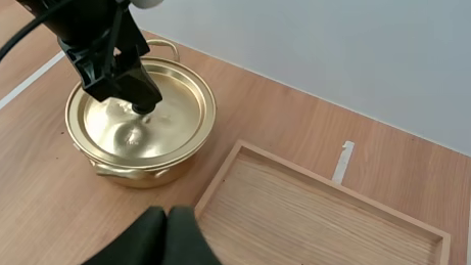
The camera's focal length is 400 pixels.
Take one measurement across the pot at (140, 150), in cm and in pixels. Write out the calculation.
Real size ≈ 16.7 cm
Edges: (87, 157), (205, 81)
Apparent size = √((205 - 87)² + (157 - 81)²) = 140 px
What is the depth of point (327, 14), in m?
0.493
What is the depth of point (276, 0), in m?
0.513
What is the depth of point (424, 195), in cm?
48.7
